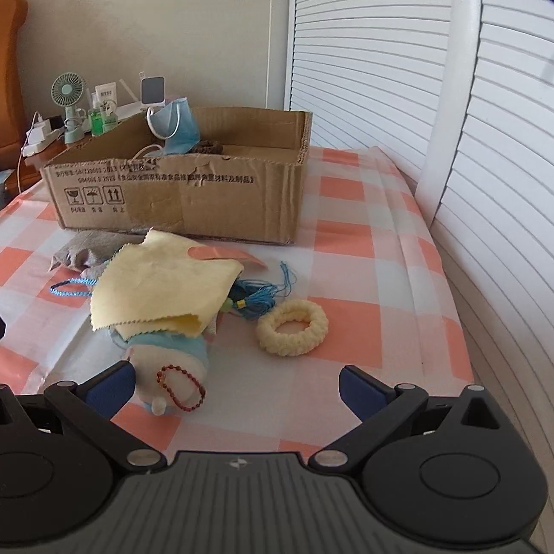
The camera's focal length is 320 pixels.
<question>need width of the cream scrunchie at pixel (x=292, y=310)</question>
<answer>Roughly 4.6 cm.</answer>
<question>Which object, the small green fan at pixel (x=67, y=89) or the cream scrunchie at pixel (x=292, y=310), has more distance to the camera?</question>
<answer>The small green fan.</answer>
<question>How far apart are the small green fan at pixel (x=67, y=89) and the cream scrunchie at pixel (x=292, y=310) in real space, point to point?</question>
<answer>Roughly 87.1 cm.</answer>
